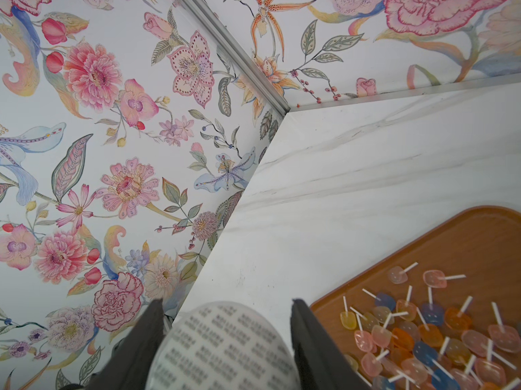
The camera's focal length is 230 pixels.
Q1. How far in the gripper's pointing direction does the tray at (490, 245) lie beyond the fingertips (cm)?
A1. approx. 15.5 centimetres

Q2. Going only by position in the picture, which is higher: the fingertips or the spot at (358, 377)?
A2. the fingertips

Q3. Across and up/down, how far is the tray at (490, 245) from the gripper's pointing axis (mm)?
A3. right 314 millimetres, down 91 millimetres

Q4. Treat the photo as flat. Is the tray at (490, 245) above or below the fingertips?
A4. above

